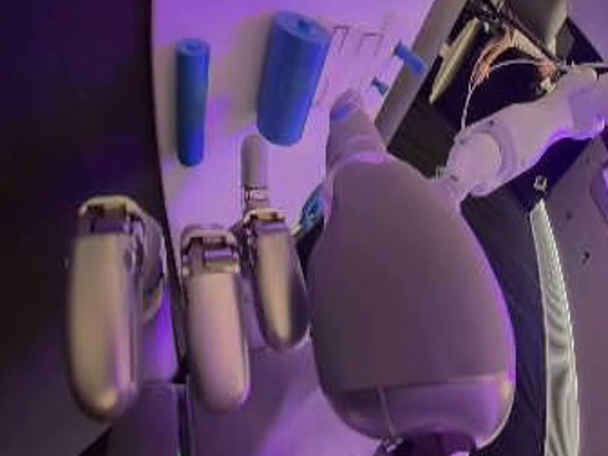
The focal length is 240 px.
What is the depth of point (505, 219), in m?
1.88
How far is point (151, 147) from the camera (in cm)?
10.9
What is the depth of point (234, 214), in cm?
21.4
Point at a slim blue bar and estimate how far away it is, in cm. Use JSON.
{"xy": [192, 96], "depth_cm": 9.0}
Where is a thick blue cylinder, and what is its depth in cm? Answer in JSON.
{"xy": [292, 75], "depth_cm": 12.2}
